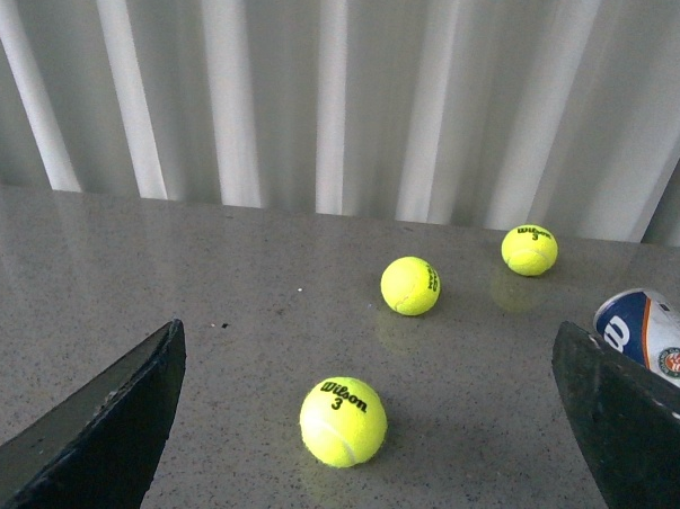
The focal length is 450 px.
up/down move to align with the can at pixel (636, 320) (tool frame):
Down 0.19 metres.
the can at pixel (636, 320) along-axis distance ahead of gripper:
0.24 metres.
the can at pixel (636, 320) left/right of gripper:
Right.
